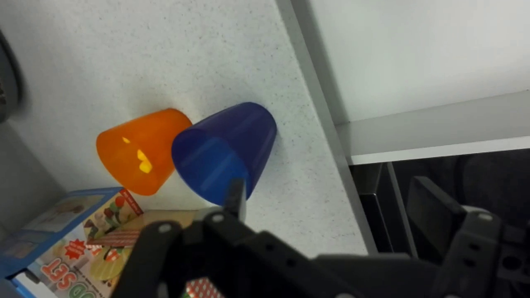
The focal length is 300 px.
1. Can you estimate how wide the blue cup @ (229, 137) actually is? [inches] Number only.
3.7
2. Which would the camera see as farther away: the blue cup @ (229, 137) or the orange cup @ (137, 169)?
orange cup
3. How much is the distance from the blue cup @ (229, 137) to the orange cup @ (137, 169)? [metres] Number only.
0.161
